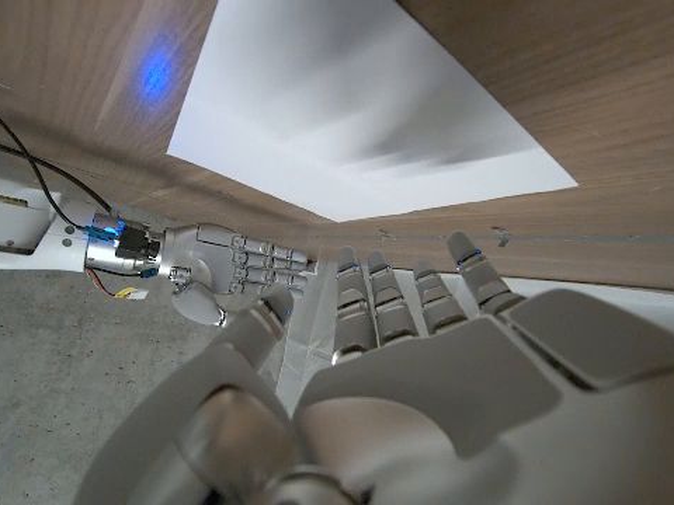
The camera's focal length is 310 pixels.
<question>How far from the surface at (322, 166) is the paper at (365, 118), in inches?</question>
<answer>Best guess: 3.6 in.</answer>
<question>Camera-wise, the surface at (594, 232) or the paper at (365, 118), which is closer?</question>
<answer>Pretty sure it's the paper at (365, 118).</answer>
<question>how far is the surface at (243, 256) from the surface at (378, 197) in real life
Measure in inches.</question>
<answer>Straight line: 9.1 in.</answer>
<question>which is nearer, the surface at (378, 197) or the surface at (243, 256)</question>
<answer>The surface at (378, 197) is the nearer one.</answer>
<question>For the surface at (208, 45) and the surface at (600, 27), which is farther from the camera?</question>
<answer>The surface at (208, 45) is more distant.</answer>
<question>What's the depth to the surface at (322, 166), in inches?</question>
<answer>Roughly 11.1 in.</answer>
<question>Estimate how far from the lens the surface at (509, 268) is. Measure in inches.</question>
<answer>It's 20.0 in away.</answer>
